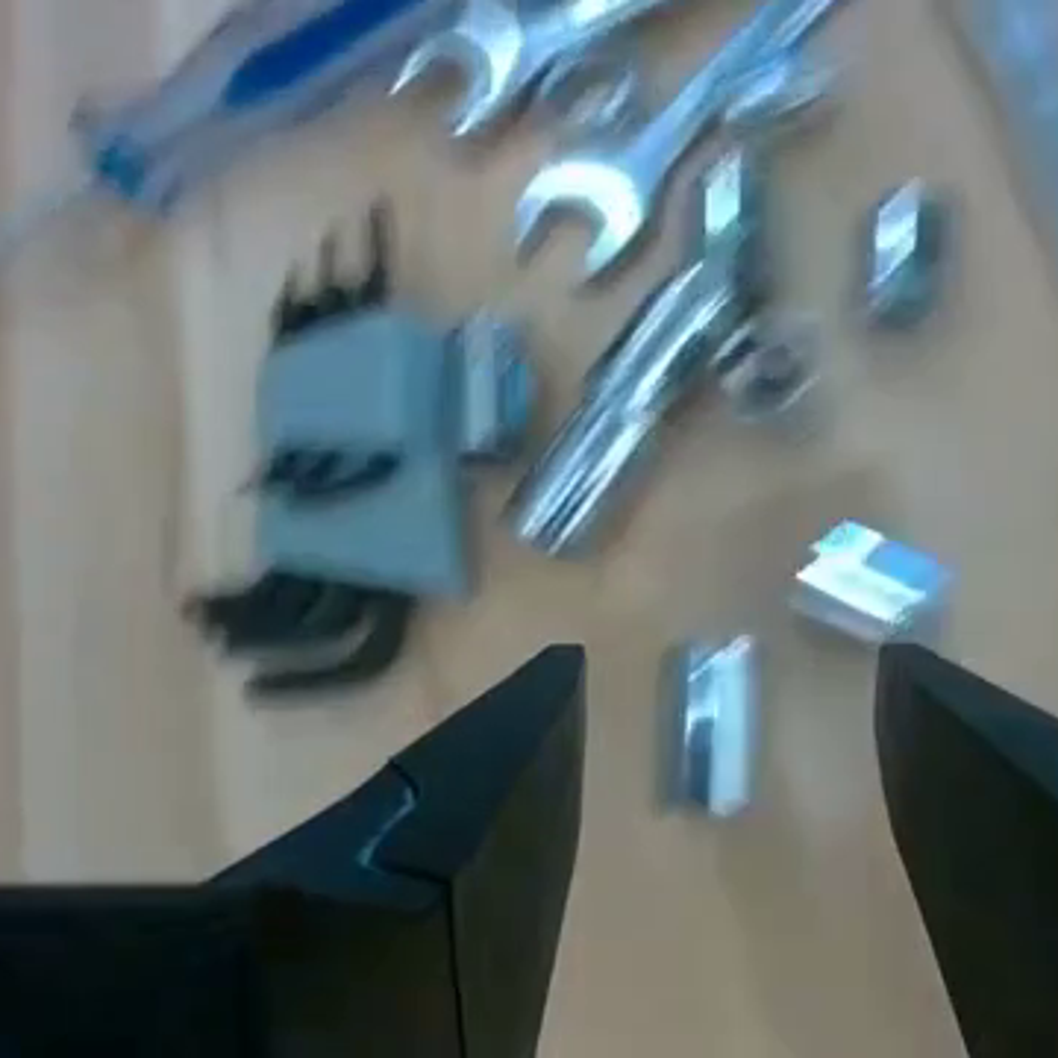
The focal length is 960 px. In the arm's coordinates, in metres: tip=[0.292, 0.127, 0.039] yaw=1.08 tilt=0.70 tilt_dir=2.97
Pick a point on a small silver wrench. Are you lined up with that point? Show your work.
Small silver wrench: pixel (603, 180)
Where the gripper would land if lowered straight down: (823, 729)
Gap right in the image ≈ -0.038 m
Gap up in the image ≈ 0.109 m
Image right, in the arm's axes = (cos(yaw), sin(yaw)) = (cos(1.08), sin(1.08)) = (0.471, 0.882)
Image up, in the arm's axes = (-sin(yaw), cos(yaw)) = (-0.882, 0.471)
Move = gap right · image right + gap up · image up = -0.038 · (0.471, 0.882) + 0.109 · (-0.882, 0.471) = (-0.114, 0.018) m
Goal = tip + move = (0.292, 0.127) + (-0.114, 0.018) = (0.178, 0.145) m
Length of the move = √((-0.114)² + 0.018²) = 0.115 m
Lined up (within 0.02 m)? 0.115 ≥ 0.02, so no
